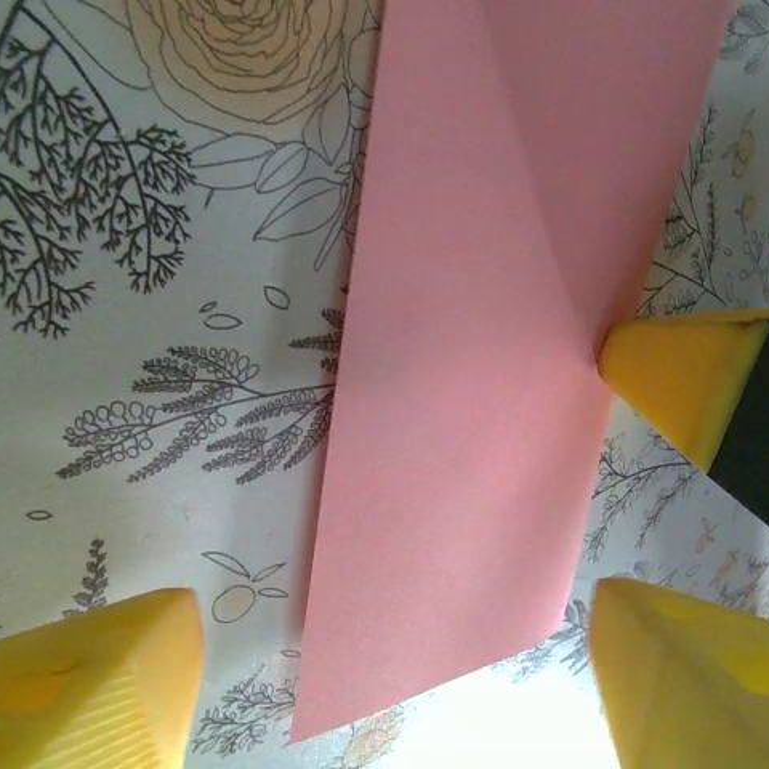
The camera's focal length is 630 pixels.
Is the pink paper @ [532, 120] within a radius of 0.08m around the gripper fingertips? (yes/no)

No

